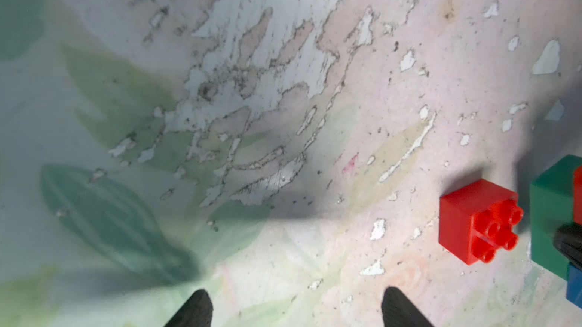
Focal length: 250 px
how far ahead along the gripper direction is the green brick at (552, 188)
57 millimetres
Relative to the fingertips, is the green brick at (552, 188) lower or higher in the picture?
higher
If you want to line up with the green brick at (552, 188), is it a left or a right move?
right
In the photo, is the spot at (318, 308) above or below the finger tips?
below
